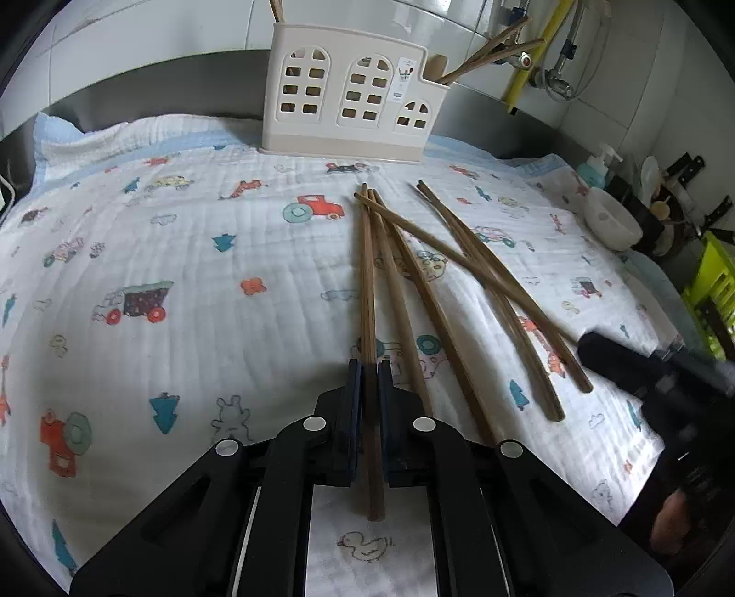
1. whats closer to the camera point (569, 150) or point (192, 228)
Pretty sure it's point (192, 228).
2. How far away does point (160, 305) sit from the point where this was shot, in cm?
The depth is 12.2 centimetres.
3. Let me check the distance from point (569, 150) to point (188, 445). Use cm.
It's about 75.5 centimetres.
